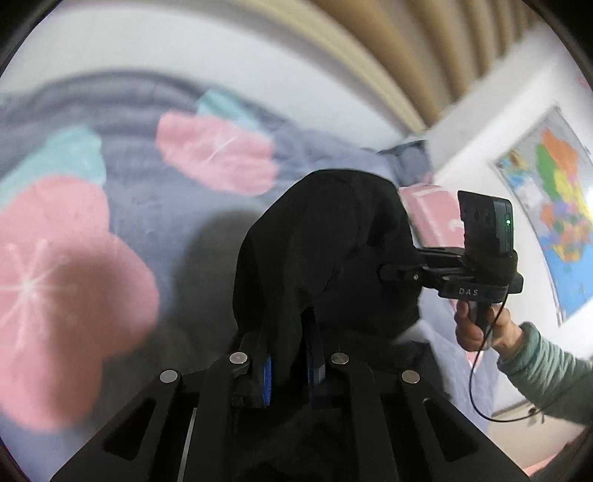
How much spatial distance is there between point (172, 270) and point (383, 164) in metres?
0.793

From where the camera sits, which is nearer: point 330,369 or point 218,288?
point 330,369

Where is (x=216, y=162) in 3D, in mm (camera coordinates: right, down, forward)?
(-113, -123, 297)

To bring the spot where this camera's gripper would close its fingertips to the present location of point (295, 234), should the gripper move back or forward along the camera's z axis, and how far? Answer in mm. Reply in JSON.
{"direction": "back", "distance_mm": 24}

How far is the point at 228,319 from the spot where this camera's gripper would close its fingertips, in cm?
11.4

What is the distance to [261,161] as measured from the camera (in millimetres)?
364

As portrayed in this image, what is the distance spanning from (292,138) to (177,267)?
1.274 ft

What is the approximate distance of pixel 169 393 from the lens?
52 millimetres

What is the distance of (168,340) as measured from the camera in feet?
0.551

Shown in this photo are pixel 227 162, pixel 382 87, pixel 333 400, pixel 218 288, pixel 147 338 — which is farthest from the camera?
pixel 382 87

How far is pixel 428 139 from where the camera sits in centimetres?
74.5

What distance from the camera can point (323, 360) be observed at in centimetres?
7.4

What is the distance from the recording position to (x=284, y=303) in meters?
0.096

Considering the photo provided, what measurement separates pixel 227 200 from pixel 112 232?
15.3 cm

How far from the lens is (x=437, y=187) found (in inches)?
29.87

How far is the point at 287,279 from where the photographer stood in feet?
0.327

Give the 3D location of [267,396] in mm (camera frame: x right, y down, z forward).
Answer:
(-9, 50, 65)

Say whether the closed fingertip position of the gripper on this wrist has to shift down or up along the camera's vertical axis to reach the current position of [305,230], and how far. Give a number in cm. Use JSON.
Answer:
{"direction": "up", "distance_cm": 4.4}

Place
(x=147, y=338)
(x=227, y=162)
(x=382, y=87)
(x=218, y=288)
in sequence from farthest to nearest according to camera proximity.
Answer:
(x=382, y=87) > (x=227, y=162) > (x=218, y=288) > (x=147, y=338)

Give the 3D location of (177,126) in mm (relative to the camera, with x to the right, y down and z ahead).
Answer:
(-178, -186, 275)

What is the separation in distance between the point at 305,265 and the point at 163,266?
15.9 cm

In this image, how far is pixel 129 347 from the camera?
5.53 inches

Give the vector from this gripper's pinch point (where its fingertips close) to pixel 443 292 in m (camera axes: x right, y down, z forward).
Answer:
(0.113, -0.002, 0.013)

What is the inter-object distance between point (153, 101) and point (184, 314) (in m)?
0.329

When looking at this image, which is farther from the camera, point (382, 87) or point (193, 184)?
point (382, 87)

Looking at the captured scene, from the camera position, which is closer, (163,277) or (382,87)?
(163,277)

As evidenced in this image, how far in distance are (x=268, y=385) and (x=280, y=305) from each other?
0.035 metres
